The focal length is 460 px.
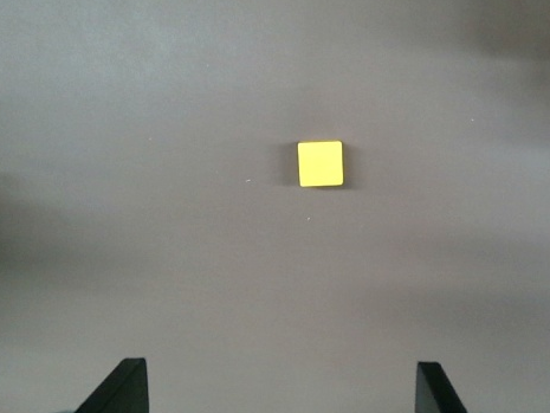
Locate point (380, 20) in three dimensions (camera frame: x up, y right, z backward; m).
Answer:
(0.218, 0.123, -0.525)

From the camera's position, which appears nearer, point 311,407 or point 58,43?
point 58,43

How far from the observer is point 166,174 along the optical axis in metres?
0.589

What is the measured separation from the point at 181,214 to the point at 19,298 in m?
0.256

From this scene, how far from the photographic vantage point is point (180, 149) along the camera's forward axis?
0.581 m

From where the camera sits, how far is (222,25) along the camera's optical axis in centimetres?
54.6

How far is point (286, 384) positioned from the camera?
0.630 metres

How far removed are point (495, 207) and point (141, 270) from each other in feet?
1.520

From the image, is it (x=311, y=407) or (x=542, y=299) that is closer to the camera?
(x=542, y=299)

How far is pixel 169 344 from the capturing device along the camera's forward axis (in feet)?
2.087

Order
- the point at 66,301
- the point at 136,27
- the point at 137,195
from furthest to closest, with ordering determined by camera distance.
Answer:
the point at 66,301 > the point at 137,195 > the point at 136,27

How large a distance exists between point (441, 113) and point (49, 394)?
2.150 feet

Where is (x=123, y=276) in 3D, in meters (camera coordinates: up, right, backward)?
(-0.092, -0.198, -0.622)

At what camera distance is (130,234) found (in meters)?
0.610

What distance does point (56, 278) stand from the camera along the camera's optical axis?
2.077 feet

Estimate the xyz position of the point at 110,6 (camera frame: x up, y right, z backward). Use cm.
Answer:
(23.6, -19.3, -55.6)

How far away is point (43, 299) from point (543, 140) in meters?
0.680

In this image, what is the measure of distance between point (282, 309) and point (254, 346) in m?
0.065

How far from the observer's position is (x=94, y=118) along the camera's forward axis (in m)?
0.585

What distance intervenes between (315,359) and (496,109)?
0.398m

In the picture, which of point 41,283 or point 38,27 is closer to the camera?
point 38,27

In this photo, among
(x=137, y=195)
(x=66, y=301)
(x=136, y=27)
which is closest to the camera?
(x=136, y=27)

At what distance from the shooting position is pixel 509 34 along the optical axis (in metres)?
0.512
